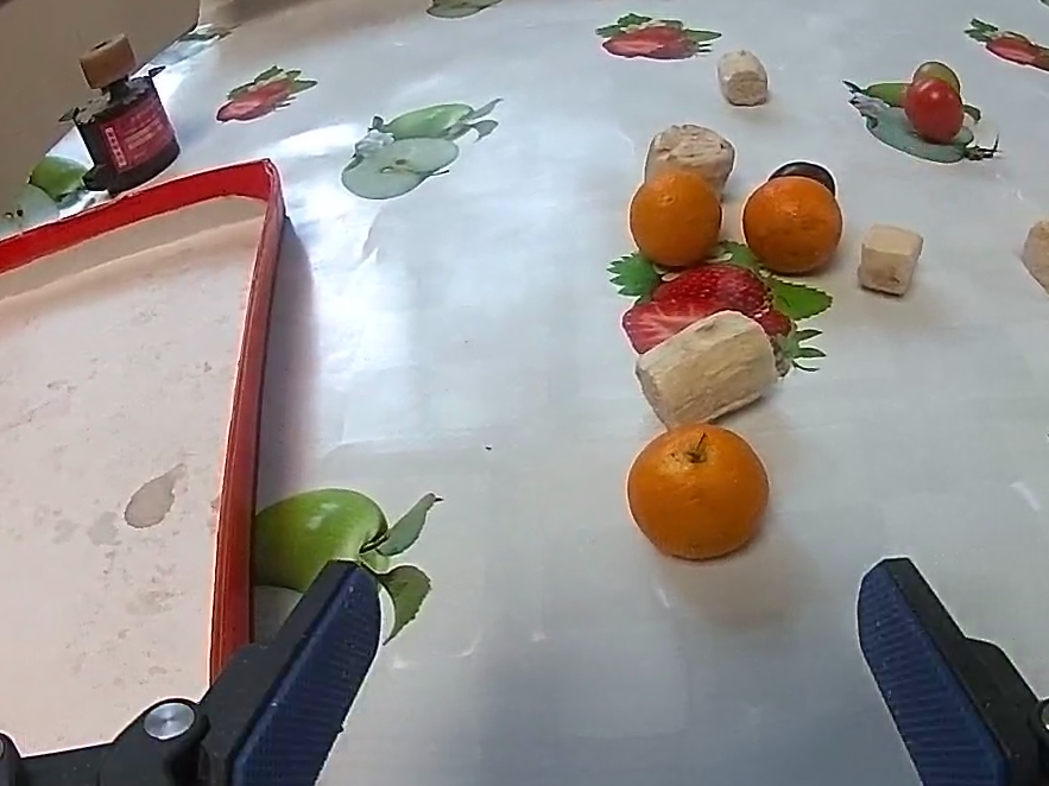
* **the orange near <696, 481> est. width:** 4 centimeters
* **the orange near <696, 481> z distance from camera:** 18 centimeters
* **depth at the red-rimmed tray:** 18 centimeters
